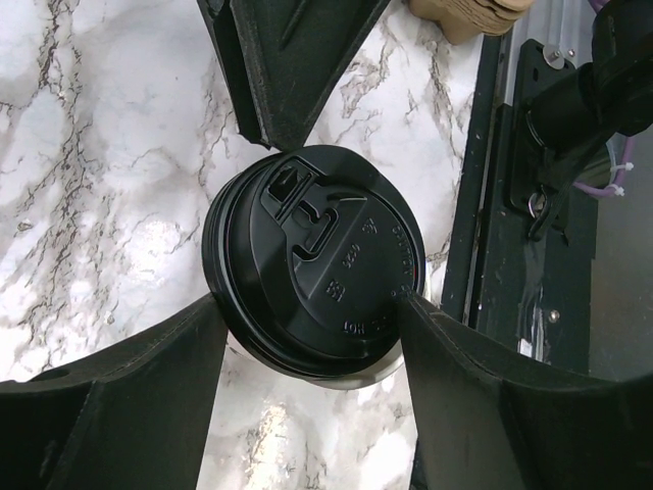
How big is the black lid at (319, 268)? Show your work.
Physical size ≈ 8.3 cm
Opposite edges: (265, 159), (368, 365)
Size in pixels = √((368 - 265)² + (365 - 159)²) = 230 px
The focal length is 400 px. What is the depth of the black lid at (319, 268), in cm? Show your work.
Distance = focal length × physical size / size in pixels = 400 × 8.3 / 230 = 14.4 cm
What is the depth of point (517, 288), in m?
0.345
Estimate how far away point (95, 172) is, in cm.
24.2
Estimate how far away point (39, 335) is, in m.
0.214
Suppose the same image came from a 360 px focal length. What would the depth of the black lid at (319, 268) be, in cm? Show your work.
Distance = focal length × physical size / size in pixels = 360 × 8.3 / 230 = 13.0 cm
